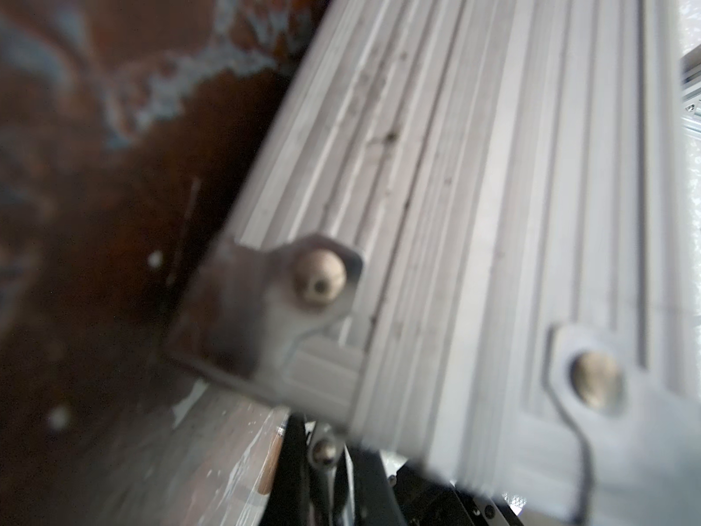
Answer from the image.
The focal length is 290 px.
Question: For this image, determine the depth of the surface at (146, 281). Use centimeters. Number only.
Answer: 3.8

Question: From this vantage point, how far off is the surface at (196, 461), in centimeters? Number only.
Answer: 7.8

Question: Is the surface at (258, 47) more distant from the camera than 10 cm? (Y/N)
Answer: N

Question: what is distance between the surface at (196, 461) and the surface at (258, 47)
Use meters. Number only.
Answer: 0.091

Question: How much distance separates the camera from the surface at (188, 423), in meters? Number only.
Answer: 0.065

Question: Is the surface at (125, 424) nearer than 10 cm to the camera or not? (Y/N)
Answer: Y

